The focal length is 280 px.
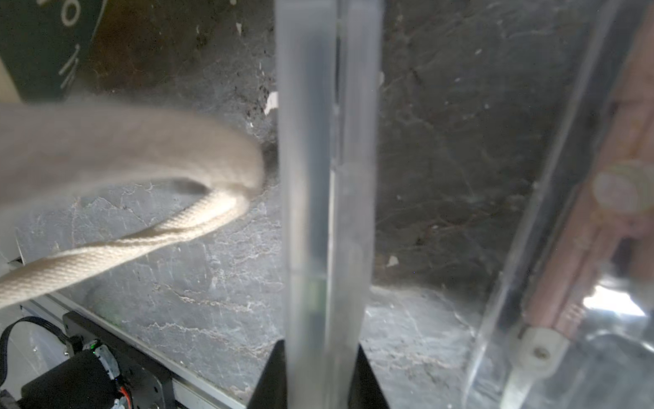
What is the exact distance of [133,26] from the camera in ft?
0.567

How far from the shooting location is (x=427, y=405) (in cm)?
13.5

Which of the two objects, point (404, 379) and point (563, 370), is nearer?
point (563, 370)

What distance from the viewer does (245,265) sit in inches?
6.83

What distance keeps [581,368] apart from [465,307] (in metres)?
0.039

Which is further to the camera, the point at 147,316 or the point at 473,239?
the point at 147,316

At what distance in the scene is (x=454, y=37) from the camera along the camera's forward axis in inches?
3.75

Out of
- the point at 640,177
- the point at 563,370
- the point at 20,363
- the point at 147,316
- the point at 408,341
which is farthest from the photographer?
the point at 20,363

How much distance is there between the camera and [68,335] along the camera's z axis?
33.8cm

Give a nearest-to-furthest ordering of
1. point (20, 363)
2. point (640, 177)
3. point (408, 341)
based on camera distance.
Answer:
point (640, 177) → point (408, 341) → point (20, 363)

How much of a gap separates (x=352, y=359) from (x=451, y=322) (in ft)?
0.207

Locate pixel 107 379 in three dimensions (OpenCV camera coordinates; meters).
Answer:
(-0.214, 0.158, 0.277)

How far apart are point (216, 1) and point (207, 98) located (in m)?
0.046

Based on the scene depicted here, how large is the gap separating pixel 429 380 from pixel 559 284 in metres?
0.068

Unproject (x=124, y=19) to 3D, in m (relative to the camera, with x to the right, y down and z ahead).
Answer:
(-0.131, -0.112, 0.175)

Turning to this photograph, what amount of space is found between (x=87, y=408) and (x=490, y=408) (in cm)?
33.3

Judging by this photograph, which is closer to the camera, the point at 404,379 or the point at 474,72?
the point at 474,72

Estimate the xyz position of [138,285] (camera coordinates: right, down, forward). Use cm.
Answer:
(-16.4, 6.5, 24.6)

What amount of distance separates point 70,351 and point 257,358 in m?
0.300

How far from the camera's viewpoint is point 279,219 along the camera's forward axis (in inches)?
5.96

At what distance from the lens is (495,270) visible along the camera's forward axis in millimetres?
107

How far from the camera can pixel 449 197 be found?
0.109 m

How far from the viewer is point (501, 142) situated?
0.096 m
